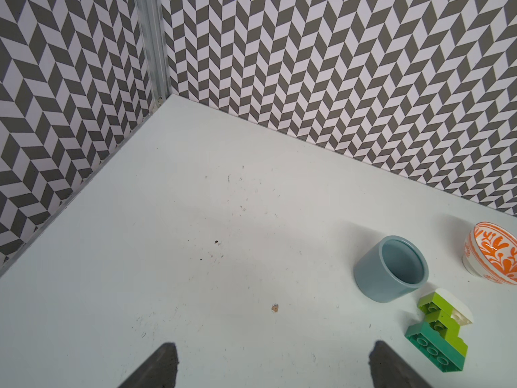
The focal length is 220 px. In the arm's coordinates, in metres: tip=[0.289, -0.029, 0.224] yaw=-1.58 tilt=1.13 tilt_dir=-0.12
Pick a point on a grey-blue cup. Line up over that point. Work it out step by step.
Grey-blue cup: pixel (392, 278)
Spot straight below the gripper: (220, 381)
Error right in the picture ≈ 0.208 m
Error up in the picture ≈ 0.105 m
Picture right, in the arm's axes = (cos(yaw), sin(yaw)) = (cos(-1.58), sin(-1.58)) = (-0.009, -1.000)
Picture up, in the arm's axes = (-sin(yaw), cos(yaw)) = (1.000, -0.009)
Move = error right · picture right + error up · picture up = 0.208 · (-0.009, -1.000) + 0.105 · (1.000, -0.009) = (0.103, -0.209) m
Target = tip + move = (0.289, -0.029) + (0.103, -0.209) = (0.392, -0.238) m
Distance to move = √(0.103² + (-0.209)²) = 0.233 m
Lined up before the move (within 0.02 m)? 0.233 ≥ 0.02, so no
